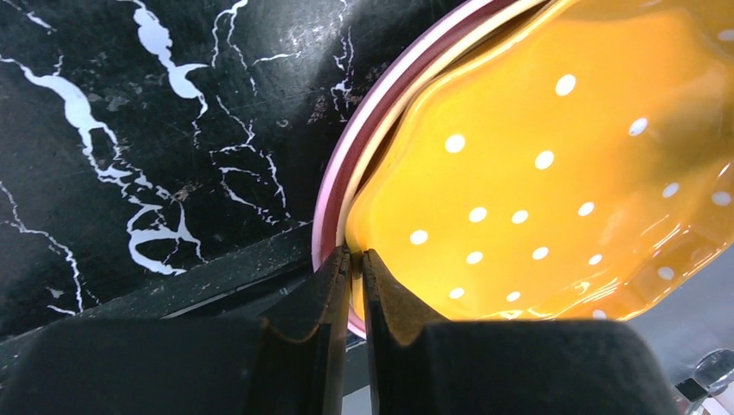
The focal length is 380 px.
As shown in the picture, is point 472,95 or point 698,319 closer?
point 472,95

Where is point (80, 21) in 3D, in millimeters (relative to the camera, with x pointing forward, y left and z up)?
(107, 81, 55)

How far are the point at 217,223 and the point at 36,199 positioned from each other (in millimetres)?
61

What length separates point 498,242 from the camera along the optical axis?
0.175 m

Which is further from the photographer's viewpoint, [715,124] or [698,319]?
[698,319]

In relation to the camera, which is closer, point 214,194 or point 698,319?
point 214,194

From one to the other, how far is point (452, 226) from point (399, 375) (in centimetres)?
11.9

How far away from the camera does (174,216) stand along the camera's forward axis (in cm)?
14.9

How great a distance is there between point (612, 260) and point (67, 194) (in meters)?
0.254

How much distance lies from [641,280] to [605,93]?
0.123m

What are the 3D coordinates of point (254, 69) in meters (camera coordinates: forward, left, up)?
(0.129, 0.037, 0.049)

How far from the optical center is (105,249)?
5.79 inches

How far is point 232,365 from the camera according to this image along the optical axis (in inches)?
1.26

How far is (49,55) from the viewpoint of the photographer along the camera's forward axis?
109 millimetres

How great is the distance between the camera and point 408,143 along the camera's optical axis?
13.2cm

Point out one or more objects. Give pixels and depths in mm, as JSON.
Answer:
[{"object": "pink plate", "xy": [333, 186], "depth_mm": 128}]

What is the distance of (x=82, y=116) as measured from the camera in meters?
0.120

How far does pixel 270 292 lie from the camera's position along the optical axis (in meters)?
0.194
